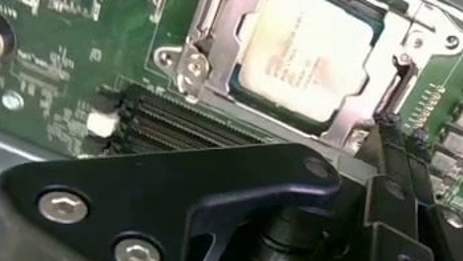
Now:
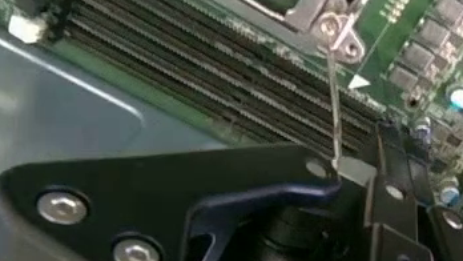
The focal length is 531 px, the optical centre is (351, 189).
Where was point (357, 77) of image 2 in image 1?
hidden
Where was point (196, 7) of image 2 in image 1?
[238, 130]
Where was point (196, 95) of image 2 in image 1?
hidden
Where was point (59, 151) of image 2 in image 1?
out of view
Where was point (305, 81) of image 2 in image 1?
hidden
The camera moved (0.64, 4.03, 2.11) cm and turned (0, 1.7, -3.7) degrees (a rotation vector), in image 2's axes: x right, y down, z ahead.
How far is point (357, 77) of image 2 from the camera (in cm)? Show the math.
Same point in image 1: hidden, so can't triangulate
Depth ~ 20.9 cm
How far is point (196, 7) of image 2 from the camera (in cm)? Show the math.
Same point in image 1: (238, 130)
Lens distortion: small
With the camera's turn undone = (238, 130) rotated by (0, -1.7, 3.7) degrees = (226, 122)
Disparity in y = 122 - 7 = 115 px
Pixels from centre = 122 - 189 = -67 px
Depth = (focal length * move down - pixels from centre * move ahead) / disparity = (531 * 4.03 - (-67) * 2.11) / 115 = (2139.93 - (-141.37)) / 115 = 2281.3 / 115 = 19.8 cm
